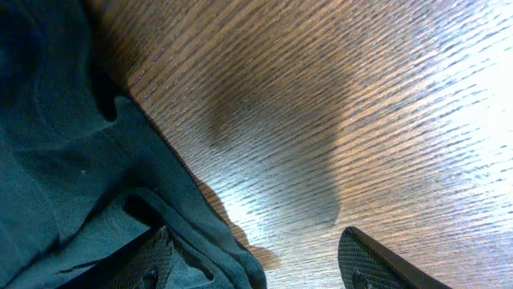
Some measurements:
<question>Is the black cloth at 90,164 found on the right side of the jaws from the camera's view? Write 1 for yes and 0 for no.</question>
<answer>0</answer>
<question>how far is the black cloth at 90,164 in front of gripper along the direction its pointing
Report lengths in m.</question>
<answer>0.030</answer>
